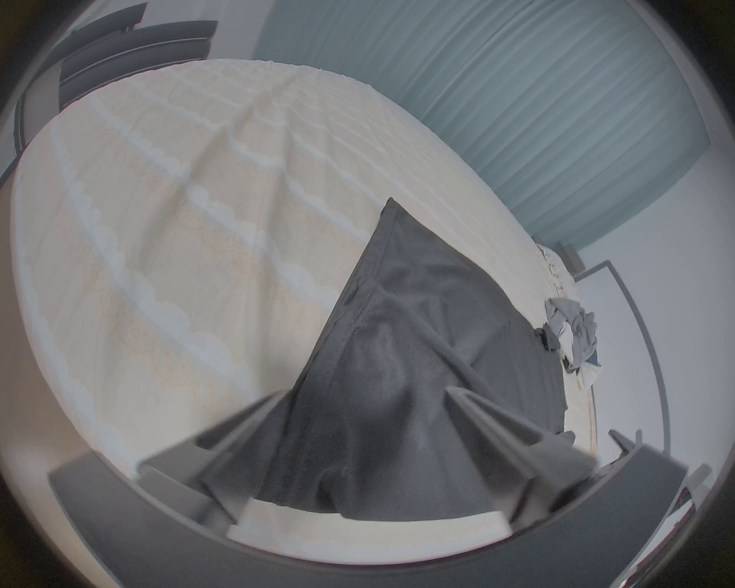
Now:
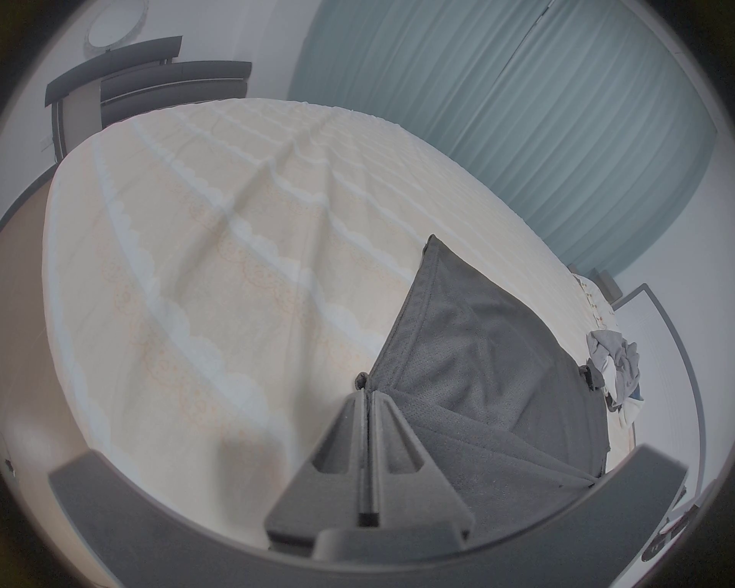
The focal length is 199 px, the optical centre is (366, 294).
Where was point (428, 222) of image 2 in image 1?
[388, 185]
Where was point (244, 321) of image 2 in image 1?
[205, 284]
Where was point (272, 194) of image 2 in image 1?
[229, 159]
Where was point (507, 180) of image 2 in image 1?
[479, 148]
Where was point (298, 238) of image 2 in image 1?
[254, 202]
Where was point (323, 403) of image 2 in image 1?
[281, 353]
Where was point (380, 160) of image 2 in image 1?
[344, 121]
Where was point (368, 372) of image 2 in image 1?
[322, 326]
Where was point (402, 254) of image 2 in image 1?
[359, 215]
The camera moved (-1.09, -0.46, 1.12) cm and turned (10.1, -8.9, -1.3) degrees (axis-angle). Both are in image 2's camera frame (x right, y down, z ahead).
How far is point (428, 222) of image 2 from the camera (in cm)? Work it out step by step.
In image 1: (388, 185)
Lens distortion: too large to triangulate
Estimated depth: about 26.4 cm
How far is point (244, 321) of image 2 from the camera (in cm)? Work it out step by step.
In image 1: (205, 284)
Lens distortion: too large to triangulate
Estimated depth: about 10.1 cm
